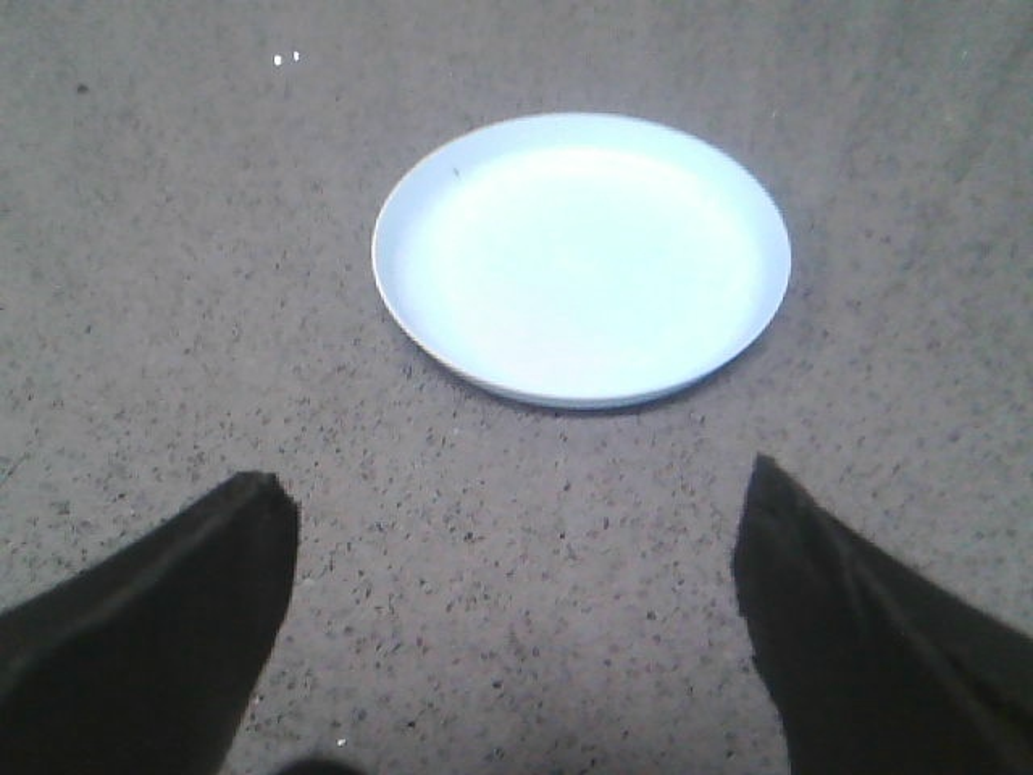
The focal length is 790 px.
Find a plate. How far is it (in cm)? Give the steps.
Location: (578, 259)
Endpoints: (373, 260), (790, 260)
Size in pixels = 790 - 373 = 417 px
Actual size ≈ 18.0 cm
Depth = focal length * actual size / size in pixels = 790 * 18.0 / 417 = 34.1 cm
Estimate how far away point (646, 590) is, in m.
0.27
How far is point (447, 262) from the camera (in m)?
0.37
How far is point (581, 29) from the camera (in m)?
0.50
